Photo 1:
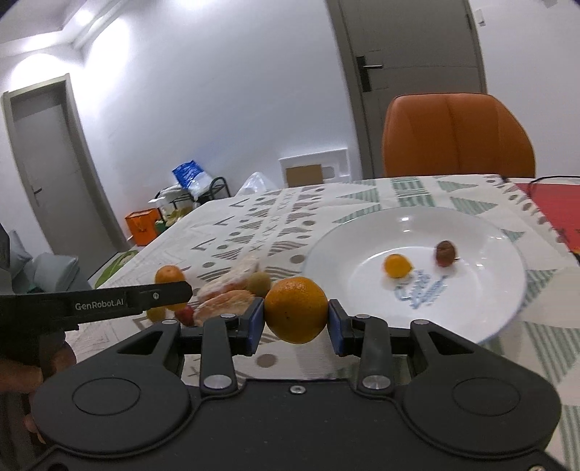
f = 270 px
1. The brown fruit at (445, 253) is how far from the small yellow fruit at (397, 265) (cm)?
Around 5.2cm.
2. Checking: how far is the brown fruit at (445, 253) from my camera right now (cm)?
Around 23.9cm.
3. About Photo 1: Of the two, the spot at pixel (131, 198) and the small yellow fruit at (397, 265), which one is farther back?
The spot at pixel (131, 198).
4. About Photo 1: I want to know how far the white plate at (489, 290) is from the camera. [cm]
Around 19.1cm.
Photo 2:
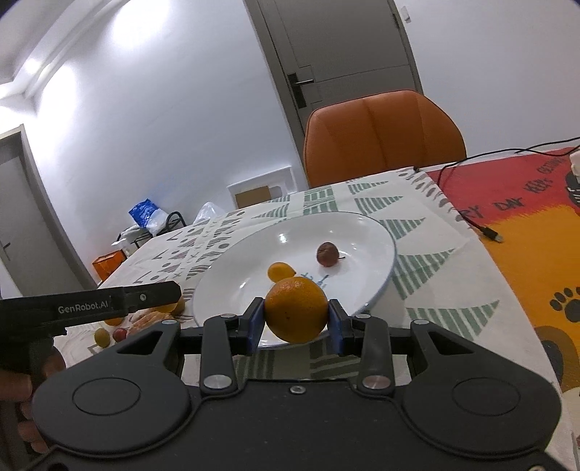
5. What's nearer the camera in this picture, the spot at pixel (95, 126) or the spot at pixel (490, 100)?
The spot at pixel (490, 100).
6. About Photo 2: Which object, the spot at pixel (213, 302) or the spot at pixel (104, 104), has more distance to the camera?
The spot at pixel (104, 104).
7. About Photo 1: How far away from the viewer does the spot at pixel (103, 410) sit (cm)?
Around 3.7cm.
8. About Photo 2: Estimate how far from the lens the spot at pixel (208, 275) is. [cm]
Around 29.4cm.
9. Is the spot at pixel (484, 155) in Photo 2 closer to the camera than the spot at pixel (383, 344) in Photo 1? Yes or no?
No.
